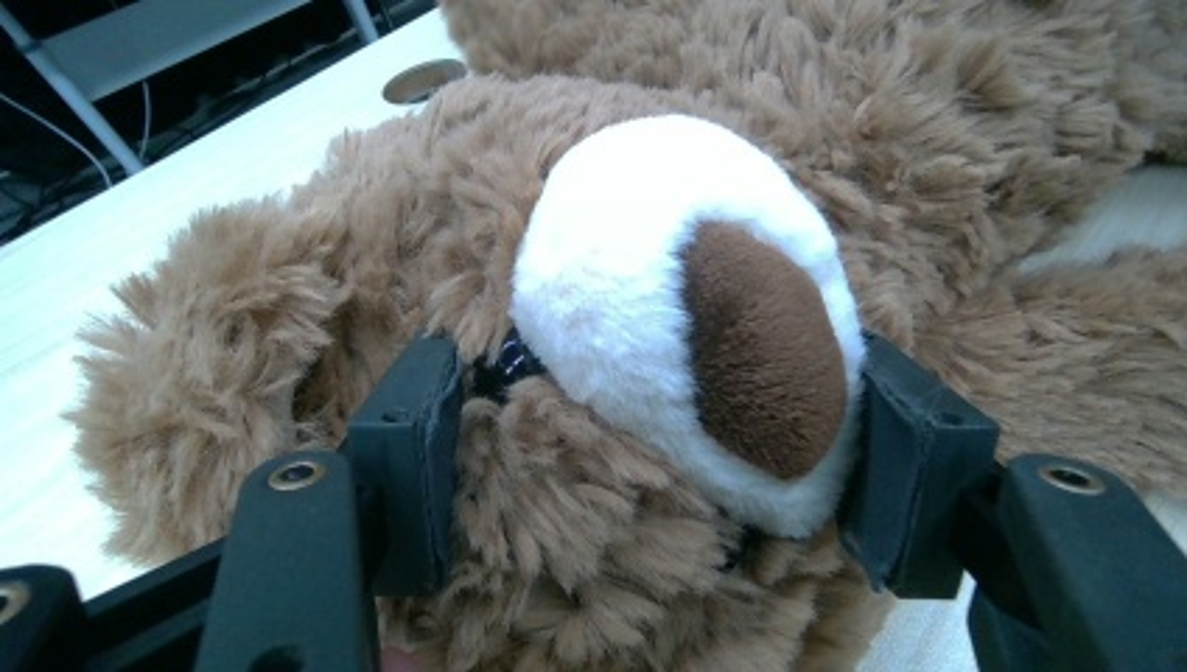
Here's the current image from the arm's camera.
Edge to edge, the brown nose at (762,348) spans 2cm.
